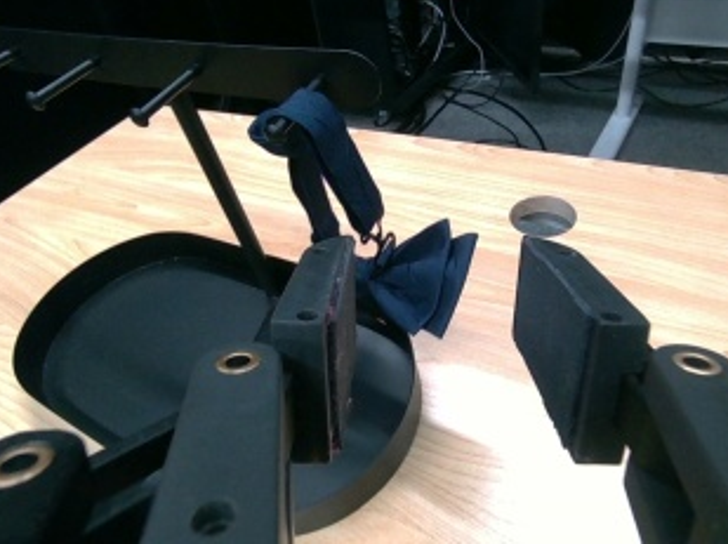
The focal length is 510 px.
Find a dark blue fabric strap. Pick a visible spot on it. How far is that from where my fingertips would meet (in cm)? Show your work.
Where the fingertips would meet: pixel (435, 291), depth: about 11.2 cm
Dark blue fabric strap: pixel (316, 149), depth: about 19.8 cm
Forward = object depth - fingertip depth = 19.8 - 11.2 = 8.6 cm
Right of the fingertips: about -3.9 cm
Down from the fingertips: about -5.0 cm
Distance = sqrt(forward^2 + right^2 + down^2) = sqrt(8.6^2 + (-3.9)^2 + (-5.0)^2) = 10.7 cm
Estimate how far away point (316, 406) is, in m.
0.076
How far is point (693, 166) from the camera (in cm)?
139.8
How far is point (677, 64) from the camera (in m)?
1.765
